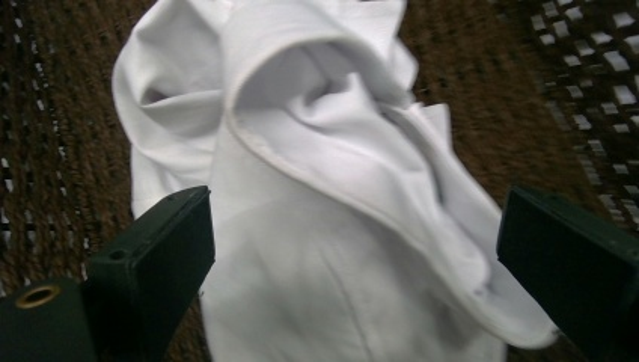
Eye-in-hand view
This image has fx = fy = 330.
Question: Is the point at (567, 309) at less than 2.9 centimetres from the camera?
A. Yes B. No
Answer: B

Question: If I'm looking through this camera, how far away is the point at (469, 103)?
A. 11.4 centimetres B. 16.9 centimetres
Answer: B

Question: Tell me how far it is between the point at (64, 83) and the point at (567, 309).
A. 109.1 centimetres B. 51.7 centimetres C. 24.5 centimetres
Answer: C

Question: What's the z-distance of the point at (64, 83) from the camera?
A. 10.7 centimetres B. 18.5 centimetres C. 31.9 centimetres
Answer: B

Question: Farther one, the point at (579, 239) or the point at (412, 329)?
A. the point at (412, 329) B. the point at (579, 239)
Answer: A

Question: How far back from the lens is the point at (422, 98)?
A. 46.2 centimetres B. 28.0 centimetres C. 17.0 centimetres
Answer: C

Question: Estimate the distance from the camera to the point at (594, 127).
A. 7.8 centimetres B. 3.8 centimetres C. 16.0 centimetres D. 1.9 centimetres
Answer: C

